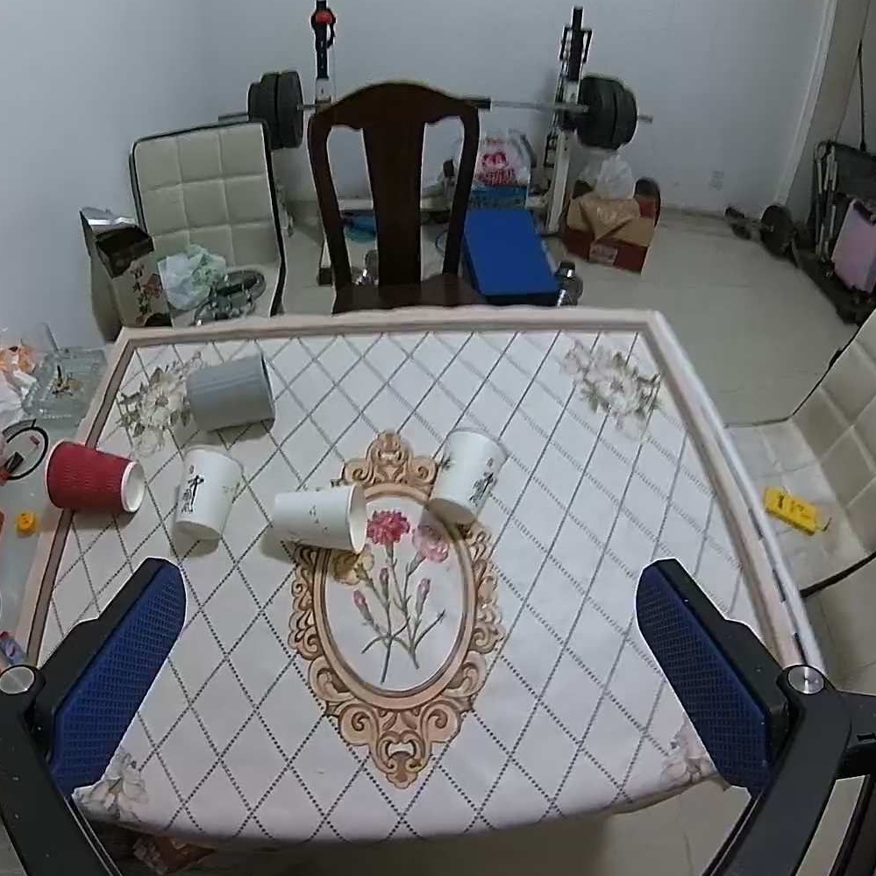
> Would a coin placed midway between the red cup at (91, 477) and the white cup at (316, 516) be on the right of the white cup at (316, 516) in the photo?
no
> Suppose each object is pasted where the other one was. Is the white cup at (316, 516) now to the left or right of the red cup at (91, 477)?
left
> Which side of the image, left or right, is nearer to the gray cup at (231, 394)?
left
